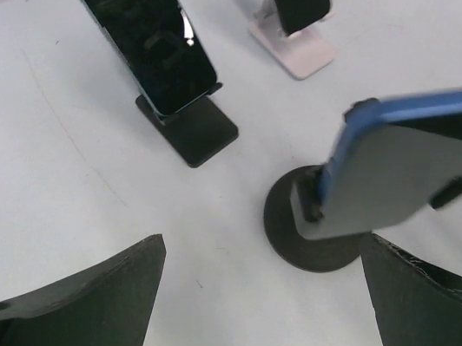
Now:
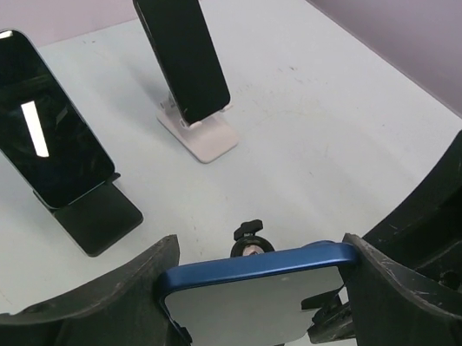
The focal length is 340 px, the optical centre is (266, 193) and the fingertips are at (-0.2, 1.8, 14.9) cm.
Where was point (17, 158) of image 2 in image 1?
[132, 60]
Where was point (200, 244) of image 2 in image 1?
[295, 161]
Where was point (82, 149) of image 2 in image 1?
[189, 55]
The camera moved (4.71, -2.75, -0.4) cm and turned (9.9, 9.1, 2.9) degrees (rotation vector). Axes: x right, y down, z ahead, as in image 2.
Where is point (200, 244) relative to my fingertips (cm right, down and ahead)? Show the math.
Same point in image 1: (295, 161)
Lens distortion: small
Without the rotation = (295, 161) rotated by (-9.9, -9.1, -2.9) degrees = (241, 220)
Disparity in x = 241 - 200 = 41 px
Pixels from centre = 241 - 266 = -25 px
Depth = (focal length * move right - pixels from centre * move ahead) / disparity = (340 * 4.71 - (-25) * (-0.4)) / 41 = (1601.4 - 10) / 41 = 1591.4 / 41 = 38.8 cm
Right of the camera = (x - centre x) * depth / focal length = (200 - 266) * 38.8 / 340 = -7.5 cm
Down from the camera = (y - centre y) * depth / focal length = (244 - 193) * 38.8 / 340 = 5.8 cm
From the fingertips = (right, down, depth) - fingertips = (-7.5, 5.8, 38.8) - (-0.2, 1.8, 14.9) = (-7.3, 4.0, 23.9) cm
Is that point where the fingertips would close? no
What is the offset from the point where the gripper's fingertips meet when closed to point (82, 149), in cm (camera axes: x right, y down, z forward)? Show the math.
Same point in image 1: (189, 55)
Lens distortion: small
Without the rotation = (189, 55) rotated by (-9.9, -9.1, -2.9) degrees = (130, 120)
Disparity in x = 130 - 82 = 48 px
Pixels from centre = 130 - 266 = -136 px
Depth = (focal length * move right - pixels from centre * move ahead) / disparity = (340 * 4.71 - (-136) * (-0.4)) / 48 = (1601.4 - 54.4) / 48 = 1547 / 48 = 32.2 cm
Right of the camera = (x - centre x) * depth / focal length = (82 - 266) * 32.2 / 340 = -17.4 cm
Down from the camera = (y - centre y) * depth / focal length = (149 - 193) * 32.2 / 340 = -4.2 cm
From the fingertips = (right, down, depth) - fingertips = (-17.4, -4.2, 32.2) - (-0.2, 1.8, 14.9) = (-17.2, -6.0, 17.3) cm
Is that point where the fingertips would close? no
